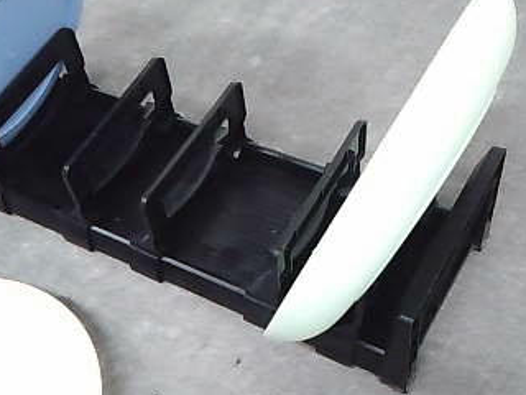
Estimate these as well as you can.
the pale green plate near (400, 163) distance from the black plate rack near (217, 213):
22.1 centimetres.
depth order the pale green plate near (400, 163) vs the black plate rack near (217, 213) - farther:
The black plate rack.
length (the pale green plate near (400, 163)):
17.0 centimetres.
